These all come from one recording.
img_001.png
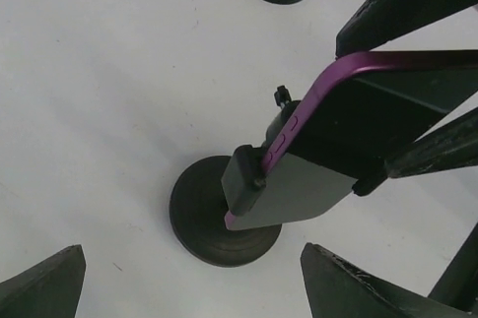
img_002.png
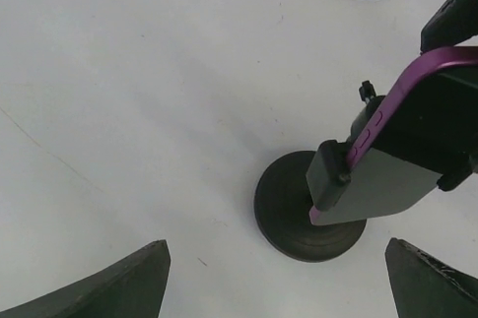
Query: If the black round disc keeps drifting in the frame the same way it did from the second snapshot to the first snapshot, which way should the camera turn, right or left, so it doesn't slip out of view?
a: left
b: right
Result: a: left
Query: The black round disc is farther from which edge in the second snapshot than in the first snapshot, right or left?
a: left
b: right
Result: a: left
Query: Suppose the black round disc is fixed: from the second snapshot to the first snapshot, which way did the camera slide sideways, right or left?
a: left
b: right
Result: b: right
